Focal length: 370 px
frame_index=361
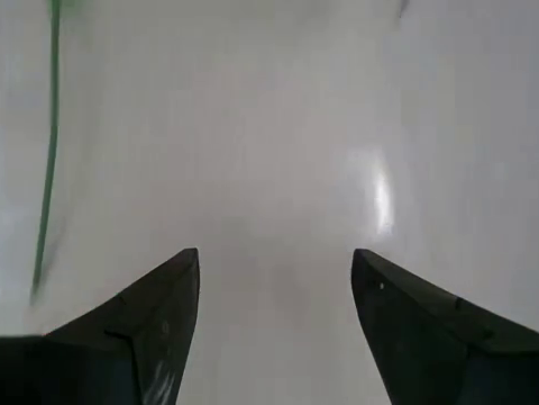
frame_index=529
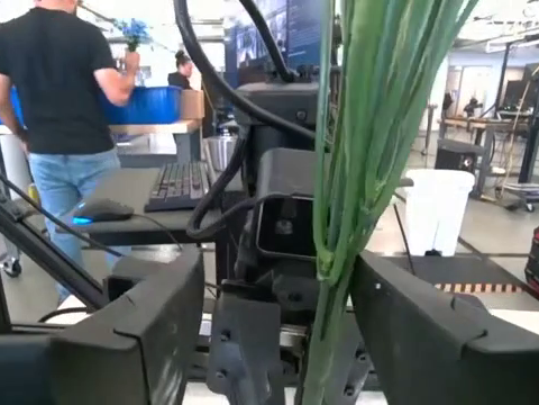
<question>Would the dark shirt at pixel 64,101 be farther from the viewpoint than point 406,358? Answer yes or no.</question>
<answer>Yes.</answer>
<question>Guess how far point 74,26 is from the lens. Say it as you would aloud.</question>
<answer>One hundred thirty-eight centimetres.</answer>
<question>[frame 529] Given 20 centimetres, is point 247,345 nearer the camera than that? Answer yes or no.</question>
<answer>Yes.</answer>
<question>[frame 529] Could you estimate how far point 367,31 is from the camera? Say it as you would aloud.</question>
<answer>Nine centimetres.</answer>
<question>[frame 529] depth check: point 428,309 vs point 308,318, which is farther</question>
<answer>Point 308,318.</answer>
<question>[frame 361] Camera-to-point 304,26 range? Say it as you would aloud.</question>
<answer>Twenty-three centimetres.</answer>
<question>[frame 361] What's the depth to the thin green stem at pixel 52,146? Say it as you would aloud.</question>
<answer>Twenty-four centimetres.</answer>
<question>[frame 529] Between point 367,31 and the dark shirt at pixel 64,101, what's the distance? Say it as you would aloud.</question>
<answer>One hundred sixty-two centimetres.</answer>
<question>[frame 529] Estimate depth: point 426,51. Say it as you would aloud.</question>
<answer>Nine centimetres.</answer>
